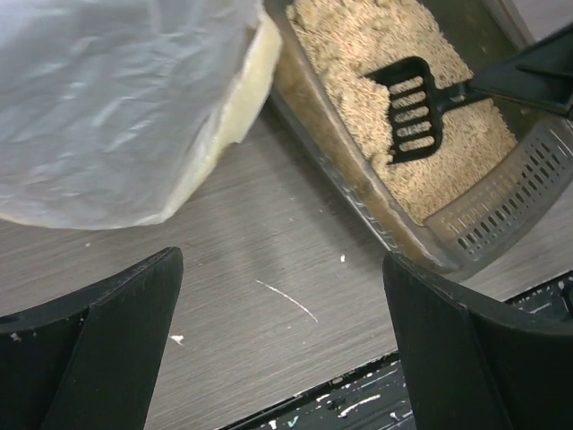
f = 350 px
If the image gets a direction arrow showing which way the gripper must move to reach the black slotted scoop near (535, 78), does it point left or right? right
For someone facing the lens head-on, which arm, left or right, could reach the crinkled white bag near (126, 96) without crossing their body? right
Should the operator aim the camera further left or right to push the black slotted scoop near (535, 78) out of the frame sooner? left
